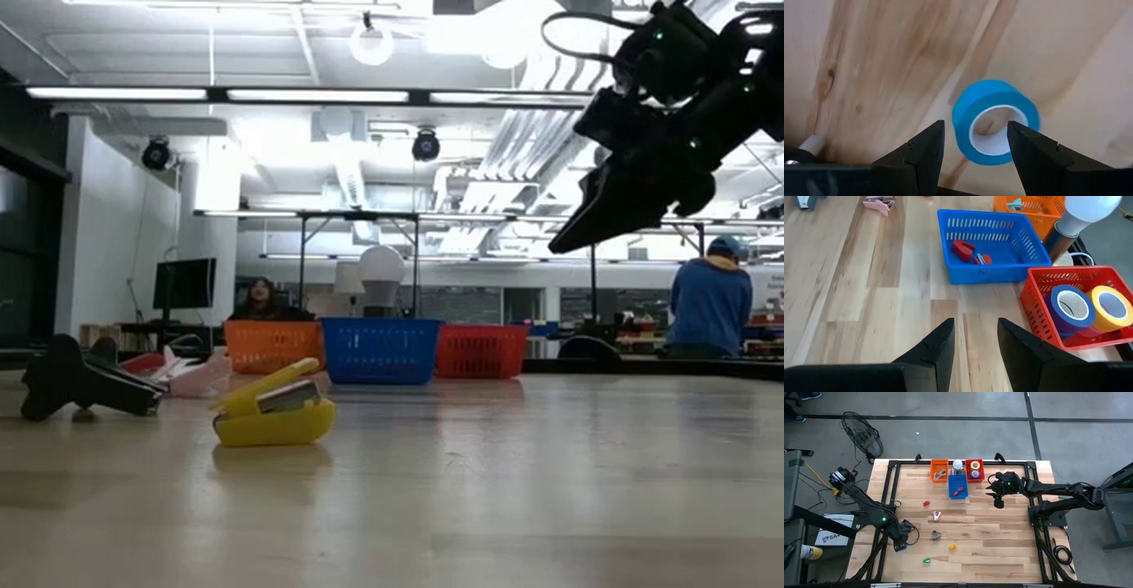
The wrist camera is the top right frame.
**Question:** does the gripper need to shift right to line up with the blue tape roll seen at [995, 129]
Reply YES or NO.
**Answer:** YES

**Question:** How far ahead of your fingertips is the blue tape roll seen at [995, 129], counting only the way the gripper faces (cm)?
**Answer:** approx. 4.3 cm

